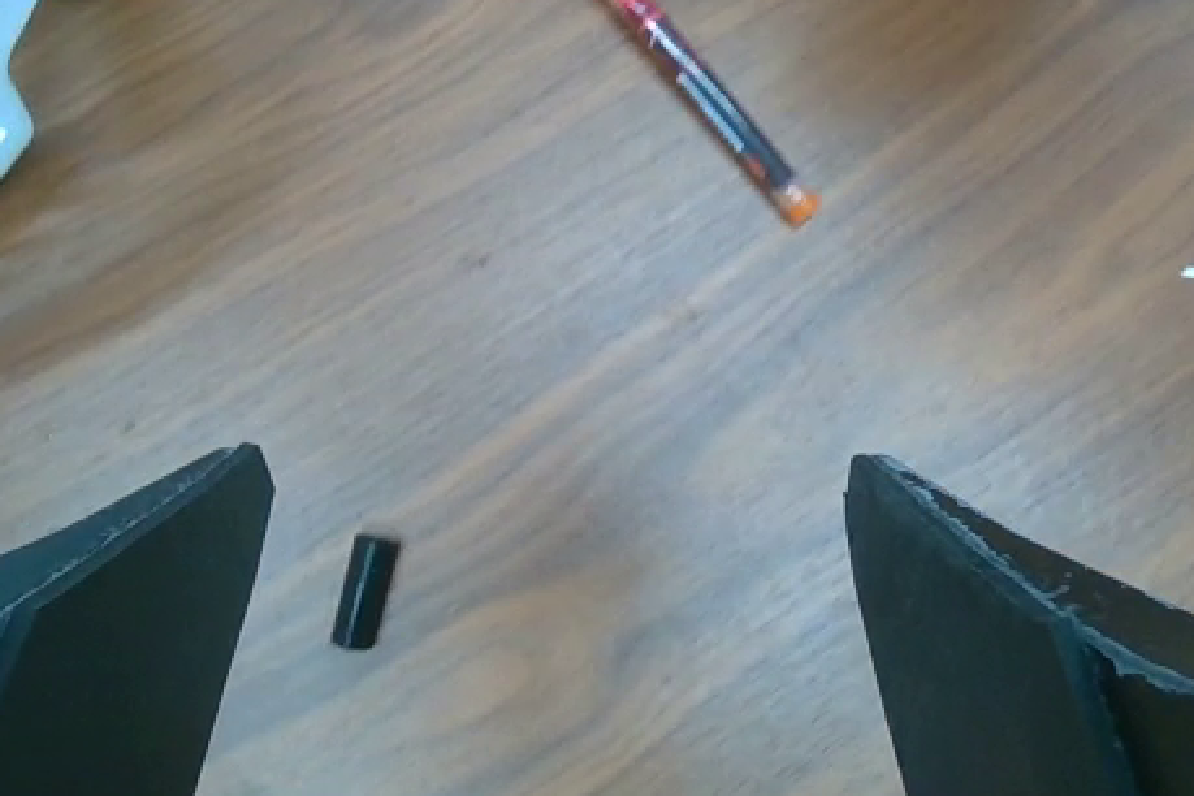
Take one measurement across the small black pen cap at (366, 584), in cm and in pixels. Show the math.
Actual size: about 3.1 cm
Endpoints: (351, 648), (379, 535)
Apparent size = sqrt((379 - 351)^2 + (648 - 535)^2) = 116 px
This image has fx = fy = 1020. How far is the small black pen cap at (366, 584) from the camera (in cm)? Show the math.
Depth = focal length * actual size / apparent size = 1020 * 3.1 / 116 = 27.3 cm
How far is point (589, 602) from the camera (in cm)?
29.2
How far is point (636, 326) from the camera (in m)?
0.30
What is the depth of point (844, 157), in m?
0.32
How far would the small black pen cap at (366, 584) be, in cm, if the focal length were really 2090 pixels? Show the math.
Depth = focal length * actual size / apparent size = 2090 * 3.1 / 116 = 55.9 cm
